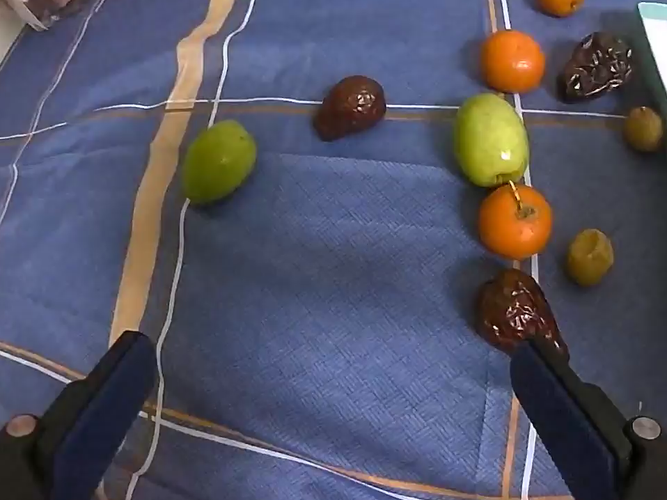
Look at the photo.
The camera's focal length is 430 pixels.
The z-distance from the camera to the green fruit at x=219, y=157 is 23 centimeters.
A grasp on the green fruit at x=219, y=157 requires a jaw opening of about 5 centimeters.
